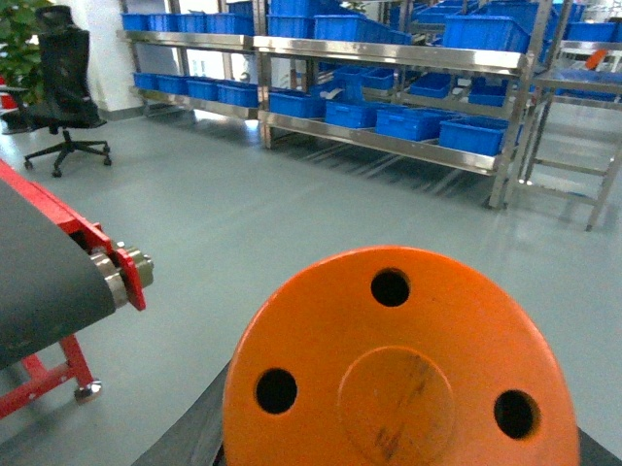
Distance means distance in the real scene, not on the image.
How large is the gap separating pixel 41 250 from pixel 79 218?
10.9cm

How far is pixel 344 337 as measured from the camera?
0.256 feet

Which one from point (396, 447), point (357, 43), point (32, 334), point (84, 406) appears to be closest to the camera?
point (396, 447)

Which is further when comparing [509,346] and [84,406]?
[84,406]

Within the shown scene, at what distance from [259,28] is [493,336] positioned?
3.333m

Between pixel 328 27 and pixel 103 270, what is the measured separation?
250.3cm

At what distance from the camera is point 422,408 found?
0.233 feet

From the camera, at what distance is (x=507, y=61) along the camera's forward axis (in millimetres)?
2009

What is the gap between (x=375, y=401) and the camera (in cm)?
7.2

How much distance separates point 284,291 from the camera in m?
0.083

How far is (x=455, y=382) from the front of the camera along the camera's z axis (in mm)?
73

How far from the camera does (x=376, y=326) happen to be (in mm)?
78

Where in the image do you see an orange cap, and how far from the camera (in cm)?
(398, 369), 7.5 cm

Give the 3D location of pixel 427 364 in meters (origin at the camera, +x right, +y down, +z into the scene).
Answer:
(0.021, 0.024, 0.075)

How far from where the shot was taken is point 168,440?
75 mm

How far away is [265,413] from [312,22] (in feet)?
9.909

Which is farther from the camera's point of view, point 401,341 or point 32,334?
point 32,334

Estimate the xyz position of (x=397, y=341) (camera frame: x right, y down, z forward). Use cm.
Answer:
(1.6, 2.0, 7.7)
